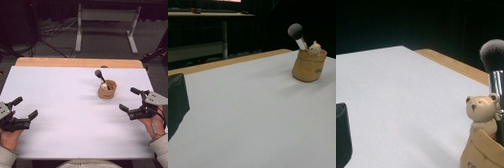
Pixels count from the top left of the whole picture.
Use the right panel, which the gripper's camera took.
How far is the point at (394, 4) from the point at (352, 161) (cm)? Answer in a sentence. The distance of the point at (394, 4) from the point at (352, 161) is about 109.6 cm.
Which is farther out, the point at (356, 57) or the point at (488, 24)? Answer in a sentence. When the point at (356, 57) and the point at (488, 24) are compared by camera distance, the farther is the point at (488, 24).
distance from the point at (441, 7) to the point at (477, 155) (cm)? Answer in a sentence. Between the point at (441, 7) and the point at (477, 155), the distance is 140.9 cm.
